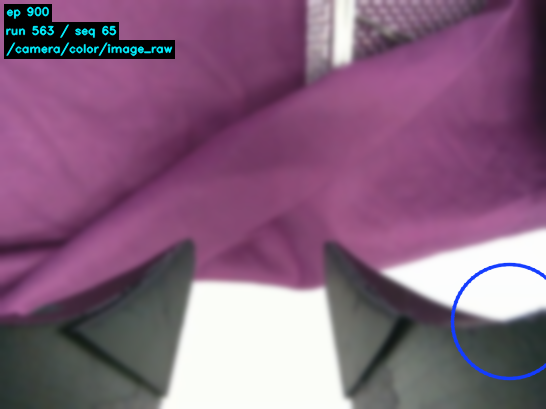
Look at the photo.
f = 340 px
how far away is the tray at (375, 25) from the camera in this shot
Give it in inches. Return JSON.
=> {"estimate_in": 9.2}
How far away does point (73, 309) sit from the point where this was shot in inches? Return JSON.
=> {"estimate_in": 2.9}
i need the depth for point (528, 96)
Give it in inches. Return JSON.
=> {"estimate_in": 11.3}
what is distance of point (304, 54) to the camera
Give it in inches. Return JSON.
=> {"estimate_in": 9.2}
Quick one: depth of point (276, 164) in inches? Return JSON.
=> {"estimate_in": 8.1}
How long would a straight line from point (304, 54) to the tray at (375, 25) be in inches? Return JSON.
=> {"estimate_in": 2.1}
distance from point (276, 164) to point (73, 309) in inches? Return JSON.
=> {"estimate_in": 5.8}
